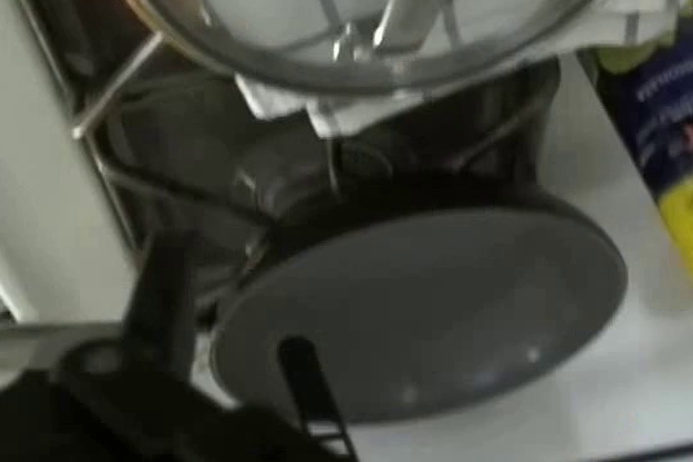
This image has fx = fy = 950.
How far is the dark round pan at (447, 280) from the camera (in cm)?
44.2
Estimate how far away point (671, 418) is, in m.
0.645
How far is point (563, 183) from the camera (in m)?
0.514
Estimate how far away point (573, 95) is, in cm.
45.7
